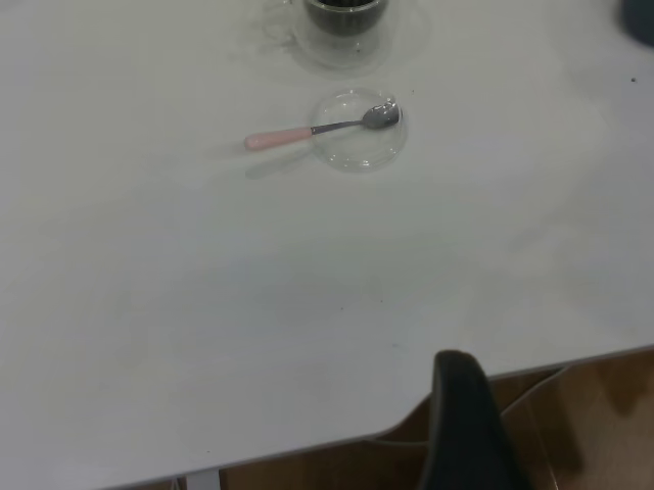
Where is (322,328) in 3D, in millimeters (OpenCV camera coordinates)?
(-9, 58, 477)

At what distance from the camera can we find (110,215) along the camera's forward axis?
52.0cm

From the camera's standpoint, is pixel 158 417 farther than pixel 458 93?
No

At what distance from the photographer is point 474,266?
19.50 inches

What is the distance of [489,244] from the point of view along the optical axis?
1.650ft

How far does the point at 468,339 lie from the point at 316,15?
30.1 cm

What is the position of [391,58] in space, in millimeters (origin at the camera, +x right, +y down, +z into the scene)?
(54, -180, 583)

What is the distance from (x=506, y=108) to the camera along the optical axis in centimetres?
55.7

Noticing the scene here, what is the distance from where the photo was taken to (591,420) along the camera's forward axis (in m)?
1.184

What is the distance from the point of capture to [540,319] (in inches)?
18.77

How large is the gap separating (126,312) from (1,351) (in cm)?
9.4

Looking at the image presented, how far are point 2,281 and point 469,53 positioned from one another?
1.465 ft

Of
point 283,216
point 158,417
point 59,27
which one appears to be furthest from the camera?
point 59,27

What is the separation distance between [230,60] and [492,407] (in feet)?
1.779

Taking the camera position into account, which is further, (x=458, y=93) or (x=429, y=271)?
(x=458, y=93)

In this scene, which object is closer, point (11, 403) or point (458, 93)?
point (11, 403)

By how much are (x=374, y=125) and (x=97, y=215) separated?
0.808 ft

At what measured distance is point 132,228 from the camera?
51.5cm

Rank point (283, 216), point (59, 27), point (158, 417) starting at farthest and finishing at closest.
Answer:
1. point (59, 27)
2. point (283, 216)
3. point (158, 417)

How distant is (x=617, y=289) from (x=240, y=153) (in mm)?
326

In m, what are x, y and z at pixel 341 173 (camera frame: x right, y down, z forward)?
(0.007, -0.068, 0.534)

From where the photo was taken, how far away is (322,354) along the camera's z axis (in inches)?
18.43

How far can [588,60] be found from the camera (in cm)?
57.7
